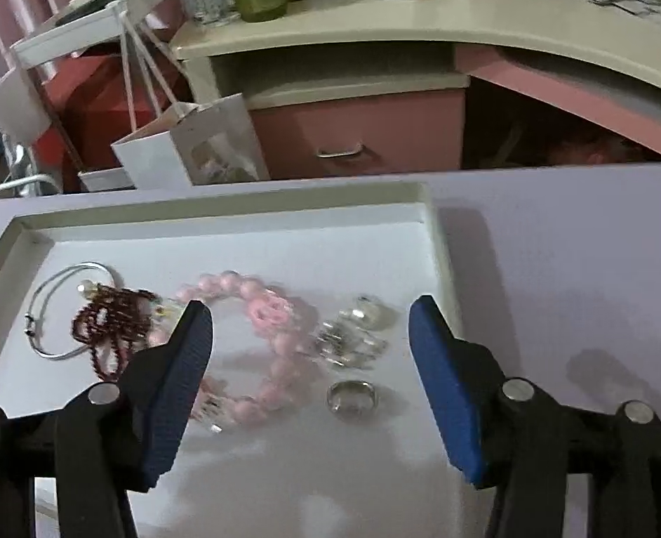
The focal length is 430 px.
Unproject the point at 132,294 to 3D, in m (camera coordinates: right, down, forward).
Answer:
(-0.112, 0.018, 0.230)

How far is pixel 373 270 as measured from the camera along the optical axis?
0.226m

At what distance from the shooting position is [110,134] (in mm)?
570

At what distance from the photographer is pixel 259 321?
0.212 m

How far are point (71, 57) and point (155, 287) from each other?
2.229 feet

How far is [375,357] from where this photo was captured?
19.7 cm

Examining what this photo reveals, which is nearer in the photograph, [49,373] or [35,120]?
[49,373]

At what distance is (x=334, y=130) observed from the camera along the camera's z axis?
608mm

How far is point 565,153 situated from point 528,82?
34.6 cm

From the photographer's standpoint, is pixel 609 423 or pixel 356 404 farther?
pixel 356 404

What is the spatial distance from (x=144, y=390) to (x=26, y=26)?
1.049m

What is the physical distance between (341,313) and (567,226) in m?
0.140

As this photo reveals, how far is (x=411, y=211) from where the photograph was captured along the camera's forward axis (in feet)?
0.780

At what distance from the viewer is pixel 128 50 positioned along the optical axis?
0.455 m

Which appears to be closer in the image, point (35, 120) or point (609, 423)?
point (609, 423)

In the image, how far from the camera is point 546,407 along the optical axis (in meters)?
0.074

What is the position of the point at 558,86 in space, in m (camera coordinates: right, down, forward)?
(0.281, -0.209, 0.438)
